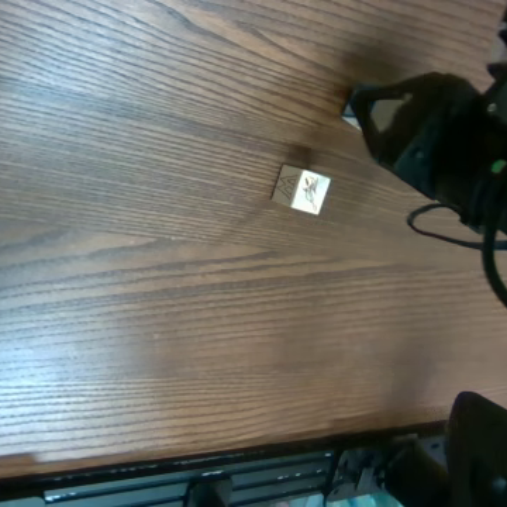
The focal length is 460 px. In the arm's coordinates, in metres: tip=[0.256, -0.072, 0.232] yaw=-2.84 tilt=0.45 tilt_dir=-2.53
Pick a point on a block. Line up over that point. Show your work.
Block: at (300, 192)
Spot straight below the gripper: (44, 198)
Gap right in the picture ≈ 0.185 m
Gap up in the picture ≈ -0.002 m
Picture right, in the arm's axes = (cos(yaw), sin(yaw)) = (cos(-2.84), sin(-2.84)) = (-0.955, -0.297)
Picture up, in the arm's axes = (-sin(yaw), cos(yaw)) = (0.297, -0.955)
Move = gap right · picture right + gap up · picture up = 0.185 · (-0.955, -0.297) + (-0.002) · (0.297, -0.955) = (-0.177, -0.053) m
Goal = tip + move = (0.256, -0.072) + (-0.177, -0.053) = (0.079, -0.125) m
Distance to move = √((-0.177)² + (-0.053)²) = 0.185 m
Lined up already (within 0.02 m)? 0.185 ≥ 0.02, so no
